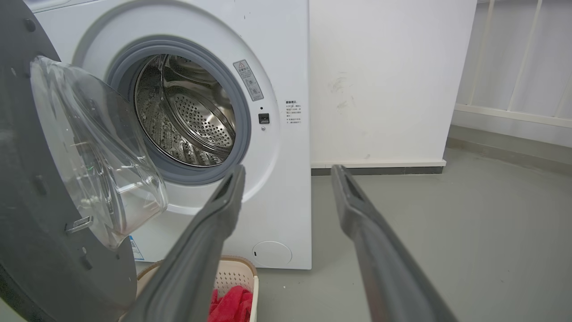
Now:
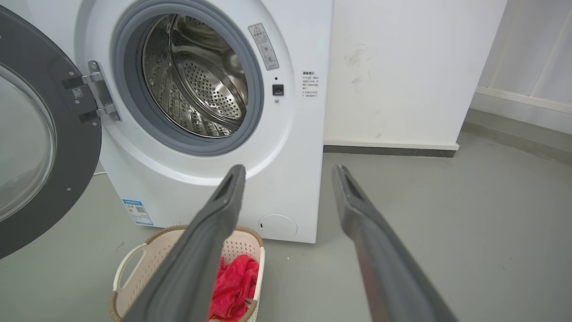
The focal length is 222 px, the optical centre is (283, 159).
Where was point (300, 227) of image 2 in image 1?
[294, 253]
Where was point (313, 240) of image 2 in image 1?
[309, 266]
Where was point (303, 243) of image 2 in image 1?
[299, 270]
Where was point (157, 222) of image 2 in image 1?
[147, 257]
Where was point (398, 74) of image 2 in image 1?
[380, 97]
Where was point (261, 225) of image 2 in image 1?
[254, 253]
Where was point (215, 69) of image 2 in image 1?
[205, 102]
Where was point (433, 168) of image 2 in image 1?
[423, 185]
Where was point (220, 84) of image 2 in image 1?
[210, 115]
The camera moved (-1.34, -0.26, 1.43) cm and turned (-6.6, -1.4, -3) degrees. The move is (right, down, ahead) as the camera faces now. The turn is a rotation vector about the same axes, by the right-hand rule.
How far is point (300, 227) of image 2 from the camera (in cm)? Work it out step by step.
Same point in image 1: (294, 253)
Lens distortion: small
Corrected for the turn = (294, 253) rotated by (6.6, 1.4, 3) degrees = (295, 225)
Shift in x = 295 − 300 = -5 px, too small to triangulate
Depth by eye ≈ 63.9 cm
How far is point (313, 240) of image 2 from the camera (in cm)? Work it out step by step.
Same point in image 1: (309, 266)
Lens distortion: small
Corrected for the turn = (309, 266) rotated by (6.6, 1.4, 3) degrees = (308, 238)
Shift in x = 308 − 313 = -5 px, too small to triangulate
Depth by eye ≈ 66.8 cm
